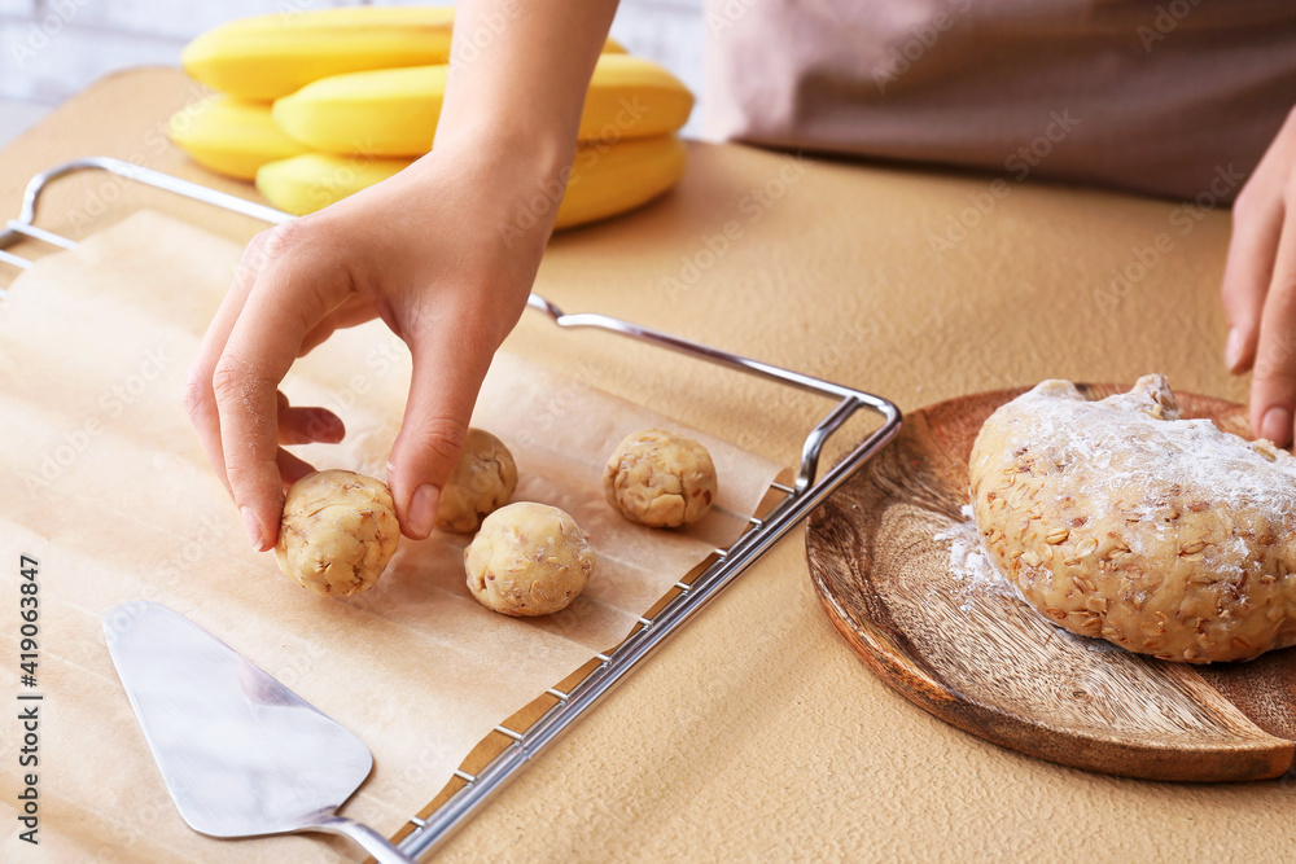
How far away does the ball of cookie dough at 529,560 sit from the point where this was shot?
Close to 46.6 cm.

What is the real-world size of the banana at 579,201 at its longest?
around 17.4 cm

Quick check: width of the small dough ball at 337,533?
Approximately 3.5 cm.

How wide is the ball of cookie dough at 529,560 from the gripper's point of view?
3.5 cm or so.

Tell me which of the banana at 579,201 and the small dough ball at 337,533 sits nearer to the lens.
That would be the small dough ball.

